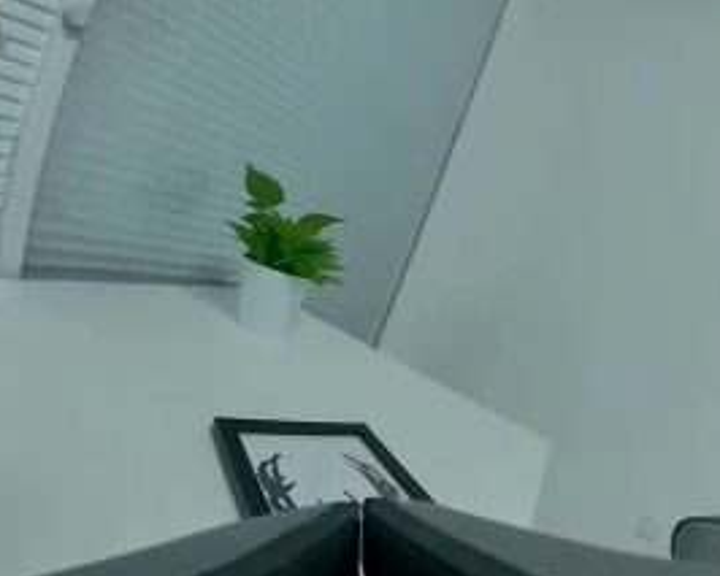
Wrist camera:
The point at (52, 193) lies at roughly 44.9cm from the camera.
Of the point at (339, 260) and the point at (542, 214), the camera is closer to the point at (339, 260).
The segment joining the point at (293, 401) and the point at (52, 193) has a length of 40.8cm.
